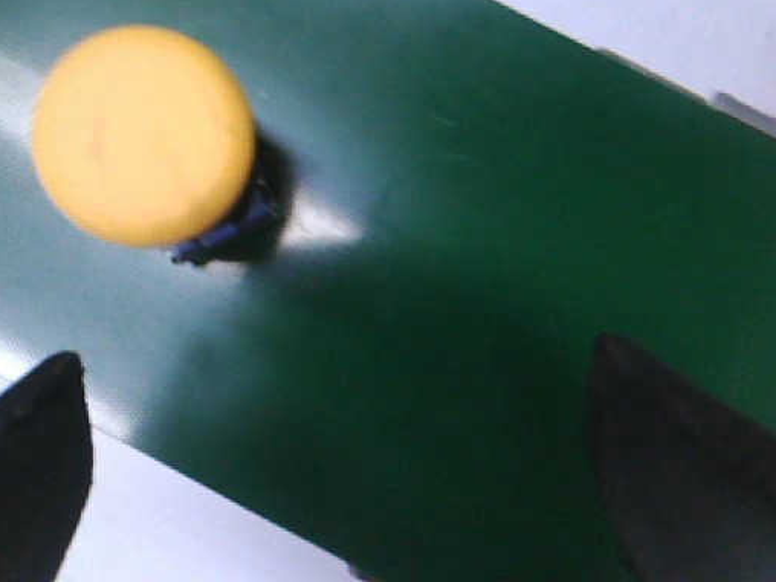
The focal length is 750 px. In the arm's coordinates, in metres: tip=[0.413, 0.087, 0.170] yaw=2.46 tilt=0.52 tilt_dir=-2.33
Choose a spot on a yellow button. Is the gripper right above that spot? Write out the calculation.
Yellow button: at (142, 124)
Going straight down, the gripper lands at: (336, 368)
Error right in the image ≈ -0.032 m
Error up in the image ≈ 0.045 m
Image right, in the arm's axes = (cos(yaw), sin(yaw)) = (cos(2.46), sin(2.46)) = (-0.777, 0.630)
Image up, in the arm's axes = (-sin(yaw), cos(yaw)) = (-0.630, -0.777)
Move = error right × image right + error up × image up = -0.032 × (-0.777, 0.630) + 0.045 × (-0.630, -0.777) = (-0.003, -0.055) m
Goal = tip + move = (0.413, 0.087) + (-0.003, -0.055) = (0.410, 0.032) m
Length of the move = √((-0.003)² + (-0.055)²) = 0.055 m
Lined up (within 0.02 m)? 0.055 ≥ 0.02, so no
